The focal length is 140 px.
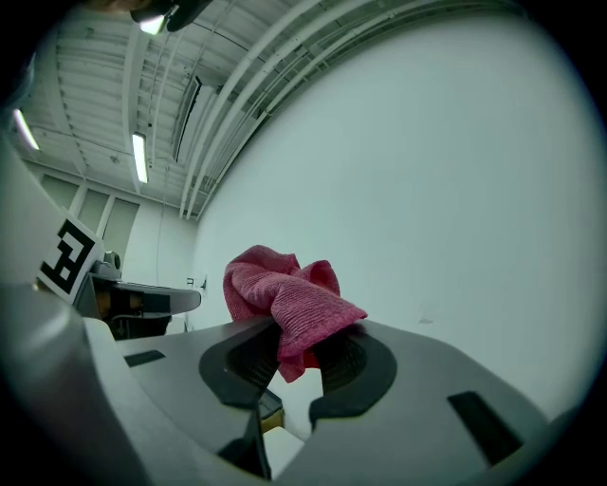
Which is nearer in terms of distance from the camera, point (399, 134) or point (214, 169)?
point (399, 134)

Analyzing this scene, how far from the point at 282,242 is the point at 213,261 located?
1029 millimetres

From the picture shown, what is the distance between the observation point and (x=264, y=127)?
45.71 inches

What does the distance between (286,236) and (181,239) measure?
10.936ft

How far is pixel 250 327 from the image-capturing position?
0.240ft

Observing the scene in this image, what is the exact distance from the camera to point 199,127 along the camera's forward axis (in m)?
1.108

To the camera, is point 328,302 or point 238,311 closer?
point 328,302

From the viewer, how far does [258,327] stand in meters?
0.075

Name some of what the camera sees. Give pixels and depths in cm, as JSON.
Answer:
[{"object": "pink cloth", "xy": [285, 294], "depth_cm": 8.4}]

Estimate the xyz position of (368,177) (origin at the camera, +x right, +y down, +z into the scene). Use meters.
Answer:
(0.181, -0.176, 0.358)

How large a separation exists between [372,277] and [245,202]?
2.969 feet

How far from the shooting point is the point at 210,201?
214.9 centimetres

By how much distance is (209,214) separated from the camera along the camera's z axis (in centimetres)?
192.3

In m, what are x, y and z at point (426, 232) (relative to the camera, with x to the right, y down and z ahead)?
(0.253, -0.018, 0.241)

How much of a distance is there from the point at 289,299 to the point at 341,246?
31.3 centimetres

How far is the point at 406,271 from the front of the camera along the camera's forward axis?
256 millimetres

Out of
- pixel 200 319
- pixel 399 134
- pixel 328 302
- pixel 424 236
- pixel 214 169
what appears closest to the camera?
pixel 328 302

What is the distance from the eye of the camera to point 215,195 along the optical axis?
188.1 centimetres
